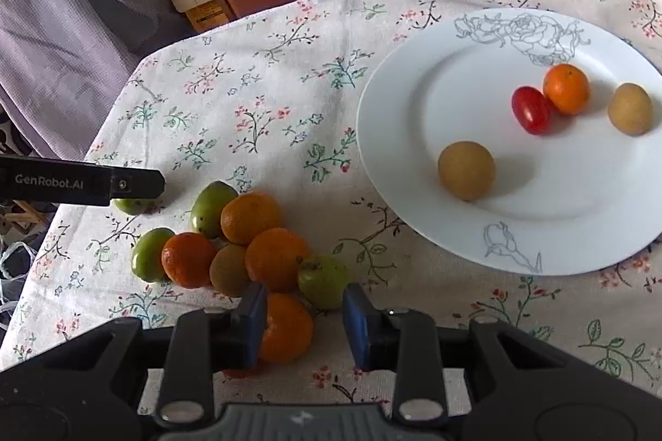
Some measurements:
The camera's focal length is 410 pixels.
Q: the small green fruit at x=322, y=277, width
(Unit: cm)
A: Approximately 2.3 centimetres.
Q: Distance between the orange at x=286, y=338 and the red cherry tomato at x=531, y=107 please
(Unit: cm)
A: Approximately 17.0 centimetres.
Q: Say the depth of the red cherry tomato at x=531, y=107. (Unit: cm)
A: Approximately 18.7 centimetres.
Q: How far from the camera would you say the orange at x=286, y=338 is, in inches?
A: Approximately 6.6 inches.
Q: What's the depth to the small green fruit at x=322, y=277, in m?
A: Approximately 0.174 metres.
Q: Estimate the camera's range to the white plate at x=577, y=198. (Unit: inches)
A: Approximately 6.6 inches.
